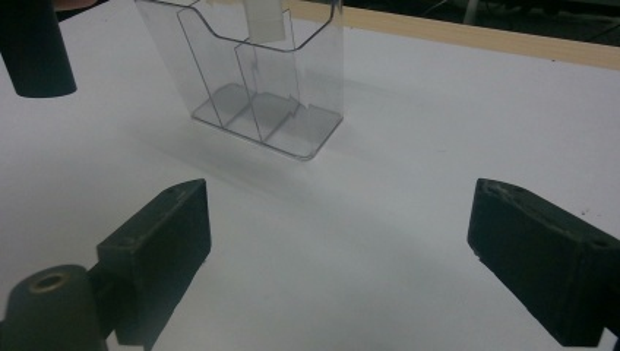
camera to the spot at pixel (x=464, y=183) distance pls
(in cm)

Around 21 cm.

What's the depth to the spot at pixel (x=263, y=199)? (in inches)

Around 8 in.

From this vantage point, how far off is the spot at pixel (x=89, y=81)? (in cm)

Around 34 cm.

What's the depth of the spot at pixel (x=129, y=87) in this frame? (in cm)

Around 33 cm.

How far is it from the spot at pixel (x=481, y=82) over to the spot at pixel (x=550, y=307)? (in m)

Around 0.25 m.

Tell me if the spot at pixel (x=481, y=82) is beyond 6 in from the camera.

Yes.

